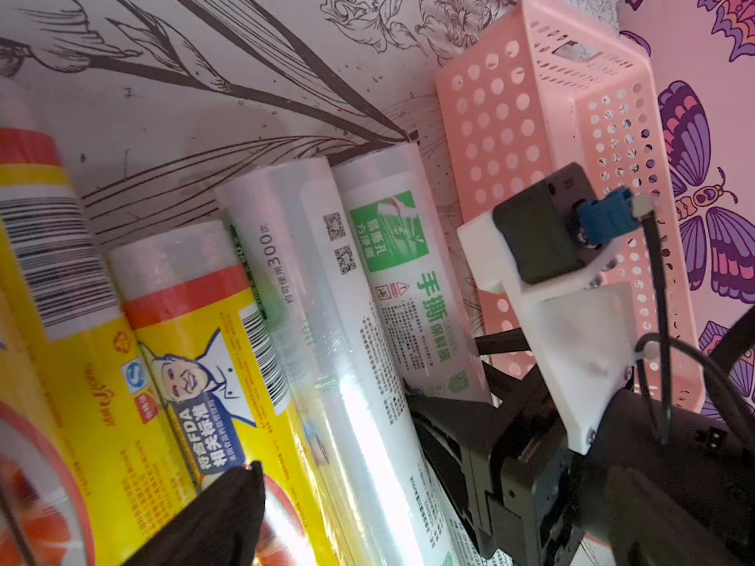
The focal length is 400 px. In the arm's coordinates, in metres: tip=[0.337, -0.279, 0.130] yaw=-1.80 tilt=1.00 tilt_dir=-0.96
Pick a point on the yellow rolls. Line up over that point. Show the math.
Yellow rolls: pixel (69, 296)
Where the gripper would land: (283, 442)
Offset right in the picture ~ -0.065 m
Offset up in the picture ~ 0.045 m
Picture right, in the arm's axes = (cos(yaw), sin(yaw)) = (cos(-1.80), sin(-1.80)) = (-0.227, -0.974)
Picture up, in the arm's axes = (-sin(yaw), cos(yaw)) = (0.974, -0.227)
Move = offset right * picture right + offset up * picture up = -0.065 * (-0.227, -0.974) + 0.045 * (0.974, -0.227) = (0.059, 0.053) m
Goal = tip + move = (0.337, -0.279) + (0.059, 0.053) = (0.396, -0.226) m
Distance to move = sqrt(0.059**2 + 0.053**2) = 0.079 m
Lined up before the move (within 0.02 m)? 0.079 >= 0.02, so no
